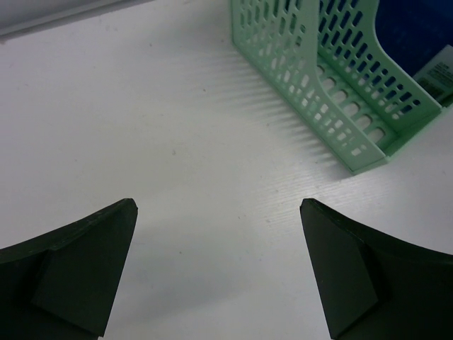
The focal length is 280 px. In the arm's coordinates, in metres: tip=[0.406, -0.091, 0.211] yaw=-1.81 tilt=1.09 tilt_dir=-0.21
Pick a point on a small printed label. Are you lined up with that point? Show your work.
Small printed label: at (434, 77)
Where the gripper would land if it went straight down: (231, 220)
Error right in the image ≈ 0.230 m
Error up in the image ≈ 0.153 m
Image right, in the arm's axes = (cos(yaw), sin(yaw)) = (cos(-1.81), sin(-1.81)) = (-0.237, -0.972)
Image up, in the arm's axes = (-sin(yaw), cos(yaw)) = (0.972, -0.237)
Move = error right · image right + error up · image up = 0.230 · (-0.237, -0.972) + 0.153 · (0.972, -0.237) = (0.094, -0.260) m
Goal = tip + move = (0.406, -0.091) + (0.094, -0.260) = (0.500, -0.351) m
Distance to move = √(0.094² + (-0.260)²) = 0.276 m
Lined up (within 0.02 m)? 0.276 ≥ 0.02, so no
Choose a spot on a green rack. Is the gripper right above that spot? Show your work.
Green rack: at (348, 61)
Where the gripper would land if it went straight down: (231, 220)
Error right in the image ≈ 0.149 m
Error up in the image ≈ 0.194 m
Image right, in the arm's axes = (cos(yaw), sin(yaw)) = (cos(-1.81), sin(-1.81)) = (-0.237, -0.972)
Image up, in the arm's axes = (-sin(yaw), cos(yaw)) = (0.972, -0.237)
Move = error right · image right + error up · image up = 0.149 · (-0.237, -0.972) + 0.194 · (0.972, -0.237) = (0.153, -0.191) m
Goal = tip + move = (0.406, -0.091) + (0.153, -0.191) = (0.559, -0.282) m
Distance to move = √(0.153² + (-0.191)²) = 0.245 m
Lined up (within 0.02 m)? 0.245 ≥ 0.02, so no
